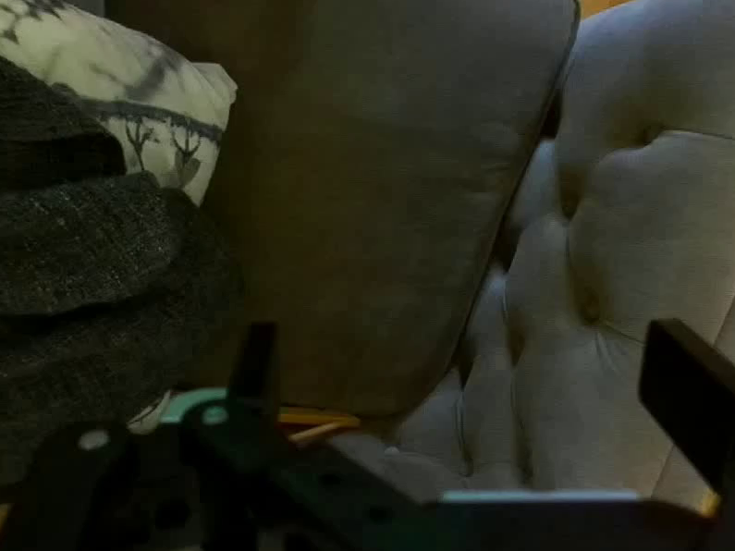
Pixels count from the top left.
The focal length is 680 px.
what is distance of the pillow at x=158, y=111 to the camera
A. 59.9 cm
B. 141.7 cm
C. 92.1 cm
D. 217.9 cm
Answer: A.
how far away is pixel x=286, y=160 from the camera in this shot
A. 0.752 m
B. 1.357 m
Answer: A.
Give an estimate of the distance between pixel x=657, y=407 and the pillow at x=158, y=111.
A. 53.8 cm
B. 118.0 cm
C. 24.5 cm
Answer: A.
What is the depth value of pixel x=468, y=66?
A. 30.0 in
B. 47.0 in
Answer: A.
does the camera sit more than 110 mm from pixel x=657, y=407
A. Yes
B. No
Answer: A.
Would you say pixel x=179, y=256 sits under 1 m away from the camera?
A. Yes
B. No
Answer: A.
